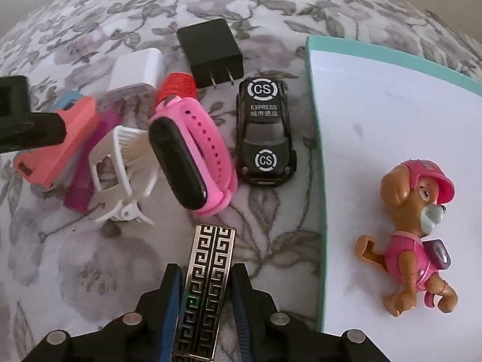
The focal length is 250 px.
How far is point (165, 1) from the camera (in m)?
0.246
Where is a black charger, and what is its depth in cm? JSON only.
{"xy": [210, 50], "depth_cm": 15.3}
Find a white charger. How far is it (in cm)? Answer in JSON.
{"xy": [138, 73], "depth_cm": 15.7}
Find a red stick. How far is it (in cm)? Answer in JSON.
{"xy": [177, 85], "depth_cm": 15.2}
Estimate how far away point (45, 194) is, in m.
0.168
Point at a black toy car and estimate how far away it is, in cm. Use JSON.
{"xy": [266, 133], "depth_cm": 12.6}
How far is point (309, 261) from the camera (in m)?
0.120
